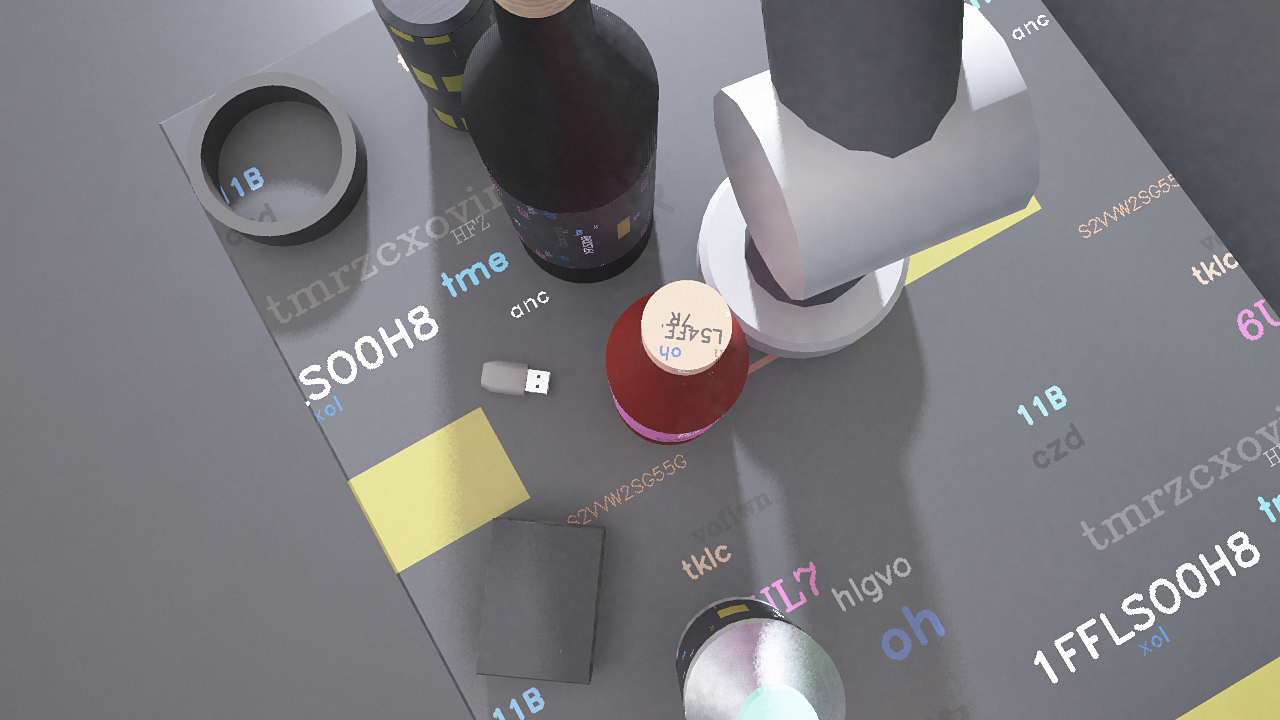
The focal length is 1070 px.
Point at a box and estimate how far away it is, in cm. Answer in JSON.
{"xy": [541, 600], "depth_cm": 53.7}
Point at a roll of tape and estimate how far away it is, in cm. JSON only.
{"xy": [239, 106], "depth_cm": 59.0}
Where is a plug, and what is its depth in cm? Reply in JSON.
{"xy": [514, 378], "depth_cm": 57.6}
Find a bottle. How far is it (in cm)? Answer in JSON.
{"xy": [676, 362], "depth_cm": 35.3}
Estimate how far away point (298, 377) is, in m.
0.584
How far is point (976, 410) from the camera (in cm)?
58.2
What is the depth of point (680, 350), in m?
0.353
